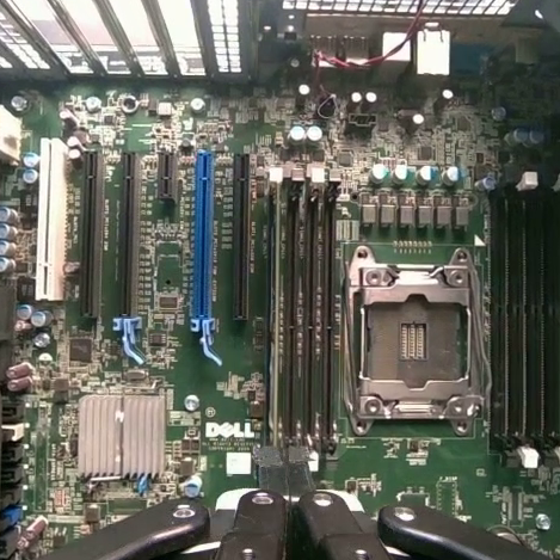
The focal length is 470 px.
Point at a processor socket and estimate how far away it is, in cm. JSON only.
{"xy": [408, 311], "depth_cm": 25.9}
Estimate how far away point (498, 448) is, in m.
0.256
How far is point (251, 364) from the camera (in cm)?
26.0
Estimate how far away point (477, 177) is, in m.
0.266
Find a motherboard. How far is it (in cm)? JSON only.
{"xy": [311, 266], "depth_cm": 26.1}
